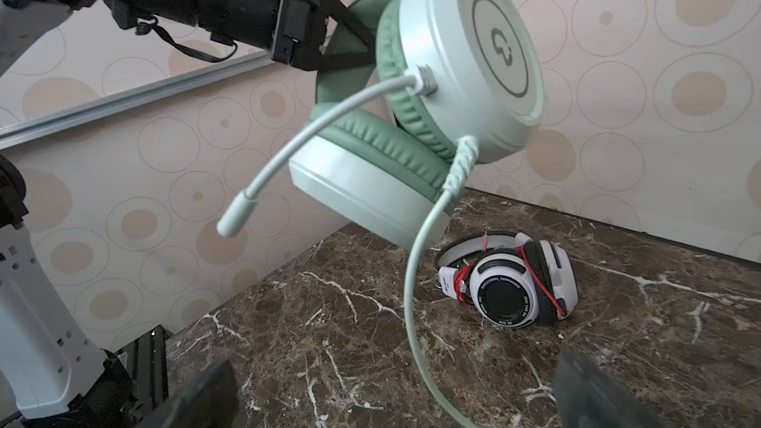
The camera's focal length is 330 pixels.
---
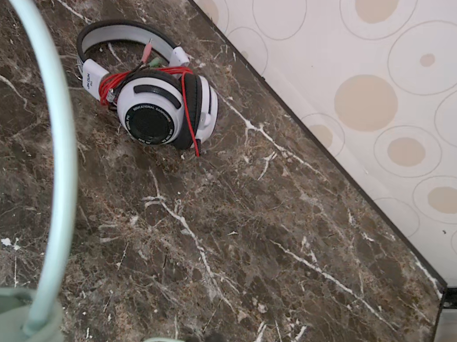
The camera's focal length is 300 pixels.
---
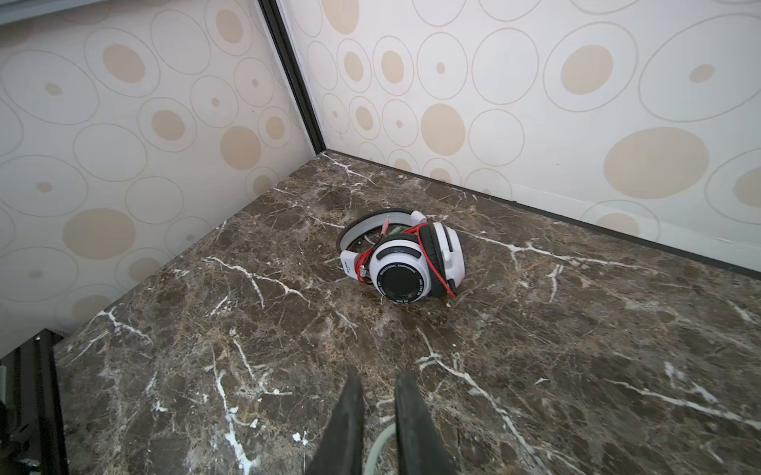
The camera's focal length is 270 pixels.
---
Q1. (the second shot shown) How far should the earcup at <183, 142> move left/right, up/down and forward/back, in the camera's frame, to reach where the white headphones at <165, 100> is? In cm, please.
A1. Left by 2.0 centimetres; up by 4.6 centimetres; back by 4.1 centimetres

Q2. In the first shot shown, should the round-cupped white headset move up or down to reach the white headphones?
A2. Down

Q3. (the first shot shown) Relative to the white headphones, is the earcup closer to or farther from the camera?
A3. Closer

